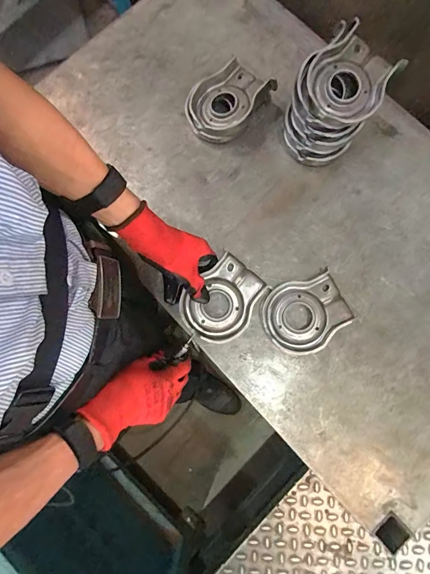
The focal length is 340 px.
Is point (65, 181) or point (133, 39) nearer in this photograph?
point (65, 181)

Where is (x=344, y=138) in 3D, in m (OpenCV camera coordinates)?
(0.185, -0.213, 0.483)

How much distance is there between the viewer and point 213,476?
3.787 feet

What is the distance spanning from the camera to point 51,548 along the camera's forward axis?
672mm

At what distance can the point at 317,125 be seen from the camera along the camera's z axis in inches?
18.63

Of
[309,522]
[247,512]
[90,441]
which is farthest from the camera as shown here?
[247,512]

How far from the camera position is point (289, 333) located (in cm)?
49.0

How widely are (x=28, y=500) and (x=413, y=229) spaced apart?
0.60 metres

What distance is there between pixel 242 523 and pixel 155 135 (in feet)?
3.88

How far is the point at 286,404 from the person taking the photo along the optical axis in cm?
48.5

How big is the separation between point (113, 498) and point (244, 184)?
3.076 feet

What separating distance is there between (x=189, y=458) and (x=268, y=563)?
40.4cm

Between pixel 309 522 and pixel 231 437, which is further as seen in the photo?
pixel 231 437

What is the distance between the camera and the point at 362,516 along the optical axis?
0.46m

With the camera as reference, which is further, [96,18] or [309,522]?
[96,18]

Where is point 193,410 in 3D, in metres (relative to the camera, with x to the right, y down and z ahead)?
(-0.075, 0.441, 1.200)

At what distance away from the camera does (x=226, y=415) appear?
120.0 cm

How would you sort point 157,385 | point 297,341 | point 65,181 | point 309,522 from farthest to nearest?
1. point 309,522
2. point 297,341
3. point 157,385
4. point 65,181

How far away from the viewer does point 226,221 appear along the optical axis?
0.53 metres

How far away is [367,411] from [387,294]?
0.17 meters

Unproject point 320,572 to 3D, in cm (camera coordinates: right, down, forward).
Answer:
(26.2, 70.5, 83.5)

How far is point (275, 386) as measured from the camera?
48.9cm

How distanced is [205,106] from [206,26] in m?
0.19
